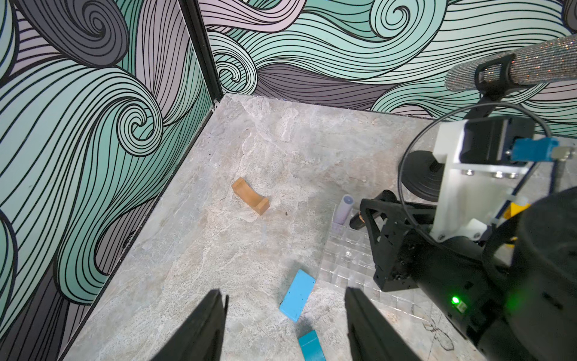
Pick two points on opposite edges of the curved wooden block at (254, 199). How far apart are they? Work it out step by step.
True size ~ 8.1 cm
Edges: (234, 182), (266, 209)
Size in the image = sqrt((266 - 234)**2 + (209 - 182)**2) = 42 px
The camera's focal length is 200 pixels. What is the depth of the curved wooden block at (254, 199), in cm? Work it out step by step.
Depth = focal length * true size / size in the image = 200 * 8.1 / 42 = 38.6 cm
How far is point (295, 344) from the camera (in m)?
0.272
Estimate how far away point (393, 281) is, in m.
0.192
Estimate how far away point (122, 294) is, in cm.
30.8
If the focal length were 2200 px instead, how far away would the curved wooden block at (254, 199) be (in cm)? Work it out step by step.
Depth = focal length * true size / size in the image = 2200 * 8.1 / 42 = 424.3 cm
